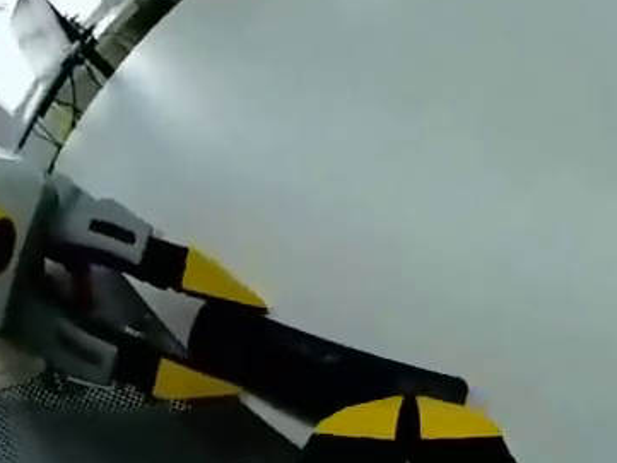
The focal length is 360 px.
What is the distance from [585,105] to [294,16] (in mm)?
307

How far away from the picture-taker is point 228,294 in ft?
0.583

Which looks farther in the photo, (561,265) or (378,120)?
(378,120)

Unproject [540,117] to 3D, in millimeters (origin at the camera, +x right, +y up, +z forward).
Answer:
(122, 63, 157)

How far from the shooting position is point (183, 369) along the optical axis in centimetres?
16.1

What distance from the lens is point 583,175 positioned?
13.3cm

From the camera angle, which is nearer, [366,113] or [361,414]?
[361,414]

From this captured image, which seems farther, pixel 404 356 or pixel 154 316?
pixel 154 316

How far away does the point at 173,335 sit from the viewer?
21.2 cm

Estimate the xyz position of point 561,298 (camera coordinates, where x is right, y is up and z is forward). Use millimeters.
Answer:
(102, -29, 120)

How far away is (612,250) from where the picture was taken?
114mm

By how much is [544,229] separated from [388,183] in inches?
3.32

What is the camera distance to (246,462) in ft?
0.499

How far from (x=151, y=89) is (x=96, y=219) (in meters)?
0.368

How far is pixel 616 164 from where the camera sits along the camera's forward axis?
125 mm

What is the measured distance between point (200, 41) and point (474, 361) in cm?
50.2

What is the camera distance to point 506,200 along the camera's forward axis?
0.491 ft

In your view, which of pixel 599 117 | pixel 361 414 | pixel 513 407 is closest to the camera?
pixel 361 414

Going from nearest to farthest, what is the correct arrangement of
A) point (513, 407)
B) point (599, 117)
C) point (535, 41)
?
point (513, 407) → point (599, 117) → point (535, 41)

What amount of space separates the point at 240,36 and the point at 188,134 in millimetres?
151

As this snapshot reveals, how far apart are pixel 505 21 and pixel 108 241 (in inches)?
11.26

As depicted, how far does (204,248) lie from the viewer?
0.239 m

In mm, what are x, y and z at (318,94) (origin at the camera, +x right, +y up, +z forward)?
(4, 99, 251)
